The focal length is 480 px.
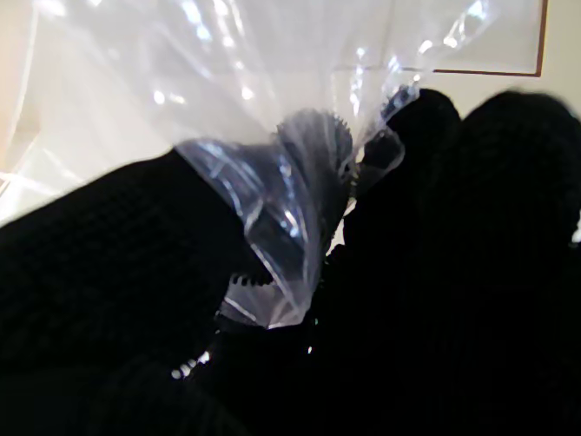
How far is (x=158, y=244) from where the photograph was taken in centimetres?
7.1

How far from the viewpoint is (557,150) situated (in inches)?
2.59

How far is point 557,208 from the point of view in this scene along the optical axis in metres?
0.066

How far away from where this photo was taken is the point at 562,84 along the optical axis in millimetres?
340

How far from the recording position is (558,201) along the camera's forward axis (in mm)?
66

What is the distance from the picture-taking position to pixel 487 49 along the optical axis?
361 mm

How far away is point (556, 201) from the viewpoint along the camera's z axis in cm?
6.6
